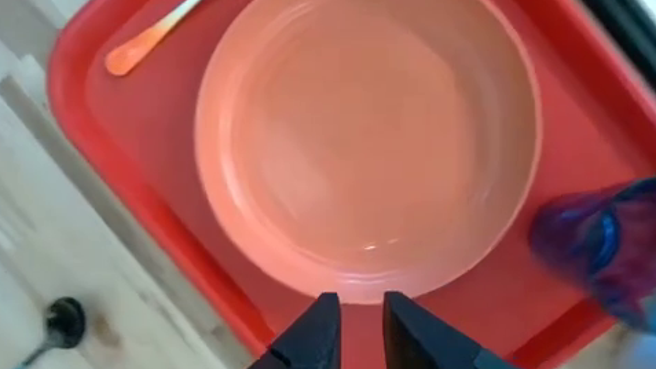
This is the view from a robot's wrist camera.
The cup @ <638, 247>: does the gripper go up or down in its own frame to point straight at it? down
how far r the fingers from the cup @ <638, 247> 31.4 centimetres
